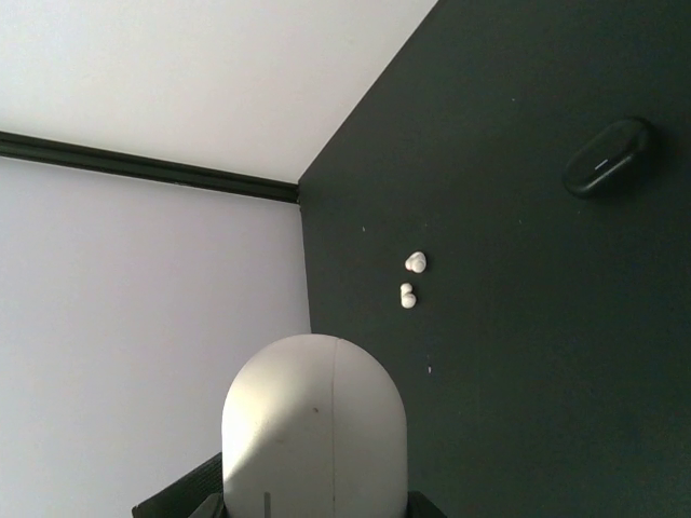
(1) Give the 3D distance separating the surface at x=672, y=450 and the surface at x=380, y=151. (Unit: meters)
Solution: 0.450 meters
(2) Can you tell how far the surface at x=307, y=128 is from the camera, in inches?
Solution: 30.2 inches
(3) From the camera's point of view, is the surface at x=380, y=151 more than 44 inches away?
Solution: nope
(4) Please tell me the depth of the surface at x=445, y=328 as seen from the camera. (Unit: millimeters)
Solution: 489 millimeters
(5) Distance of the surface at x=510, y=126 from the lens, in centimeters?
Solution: 44.4 centimeters
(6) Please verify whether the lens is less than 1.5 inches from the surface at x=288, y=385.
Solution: nope
